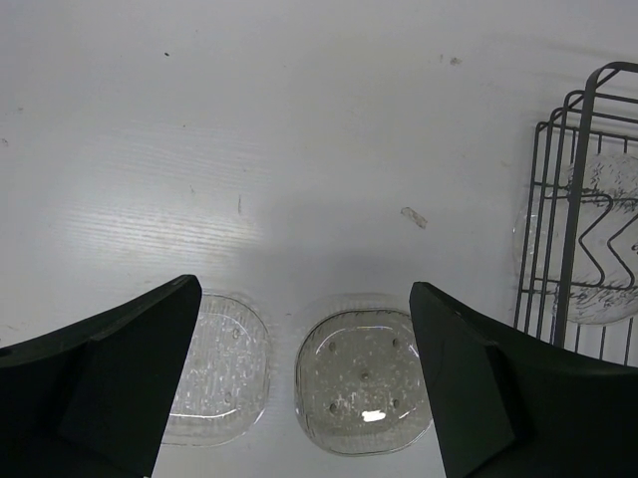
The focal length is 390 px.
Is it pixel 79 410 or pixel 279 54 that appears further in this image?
pixel 279 54

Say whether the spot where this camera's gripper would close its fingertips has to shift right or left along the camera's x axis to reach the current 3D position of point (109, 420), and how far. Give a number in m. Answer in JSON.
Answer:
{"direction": "left", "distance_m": 0.042}

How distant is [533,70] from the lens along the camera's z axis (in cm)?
41.0

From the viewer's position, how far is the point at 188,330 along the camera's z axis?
0.140 metres

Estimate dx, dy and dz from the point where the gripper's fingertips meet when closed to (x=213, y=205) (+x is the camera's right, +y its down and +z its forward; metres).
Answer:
(-0.094, -0.052, 0.222)

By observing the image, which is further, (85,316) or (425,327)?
(85,316)

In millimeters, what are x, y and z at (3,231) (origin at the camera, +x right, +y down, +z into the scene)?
(-284, -10, 349)

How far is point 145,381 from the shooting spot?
10.6 cm

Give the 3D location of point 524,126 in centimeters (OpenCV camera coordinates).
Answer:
(21.7, -12.2, 41.0)

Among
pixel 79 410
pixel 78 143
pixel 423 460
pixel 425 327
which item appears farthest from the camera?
pixel 423 460

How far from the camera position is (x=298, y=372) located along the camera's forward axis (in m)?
0.382

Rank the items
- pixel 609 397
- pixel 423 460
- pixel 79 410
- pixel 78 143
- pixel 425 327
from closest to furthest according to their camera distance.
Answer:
pixel 609 397, pixel 79 410, pixel 425 327, pixel 78 143, pixel 423 460

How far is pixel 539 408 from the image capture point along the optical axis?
6.2 centimetres

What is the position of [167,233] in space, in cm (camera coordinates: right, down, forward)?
(-14.2, -0.9, 36.7)

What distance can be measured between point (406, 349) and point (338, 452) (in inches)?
4.87

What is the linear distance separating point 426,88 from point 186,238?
0.921 ft

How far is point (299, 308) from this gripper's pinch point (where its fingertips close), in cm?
23.9

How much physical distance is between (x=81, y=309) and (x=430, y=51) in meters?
0.422

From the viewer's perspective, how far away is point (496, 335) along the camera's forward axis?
0.297 ft

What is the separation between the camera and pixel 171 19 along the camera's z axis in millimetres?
365

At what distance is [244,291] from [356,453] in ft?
0.654

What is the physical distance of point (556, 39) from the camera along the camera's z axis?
0.413 metres

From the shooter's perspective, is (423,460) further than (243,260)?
Yes

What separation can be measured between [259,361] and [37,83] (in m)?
0.328

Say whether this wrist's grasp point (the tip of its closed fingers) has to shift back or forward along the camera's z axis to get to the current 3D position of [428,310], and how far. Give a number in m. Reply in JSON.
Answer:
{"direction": "back", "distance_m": 0.024}

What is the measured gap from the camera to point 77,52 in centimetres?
35.5

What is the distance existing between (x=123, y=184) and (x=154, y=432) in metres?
0.303
